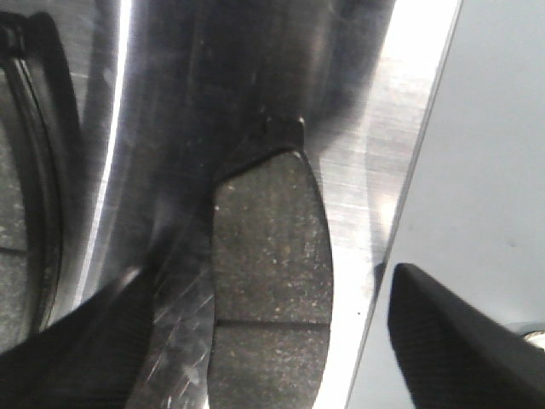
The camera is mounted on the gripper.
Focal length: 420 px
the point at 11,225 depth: 11.8 centimetres
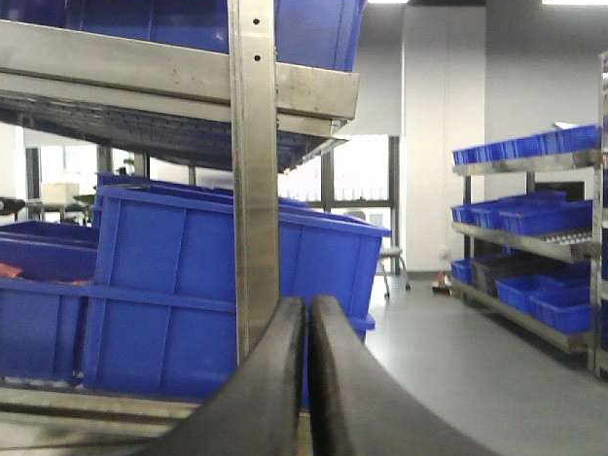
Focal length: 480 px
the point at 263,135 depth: 66.8 centimetres
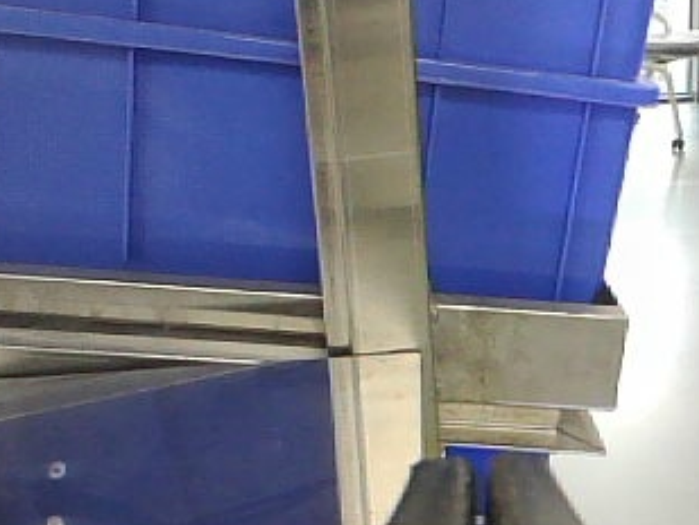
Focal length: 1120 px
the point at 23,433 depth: 61.4 centimetres
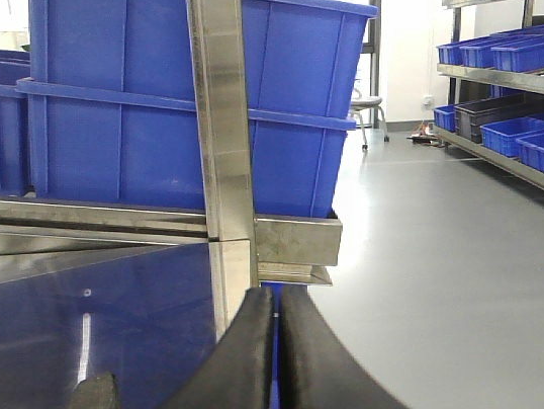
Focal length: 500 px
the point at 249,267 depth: 59.7 centimetres
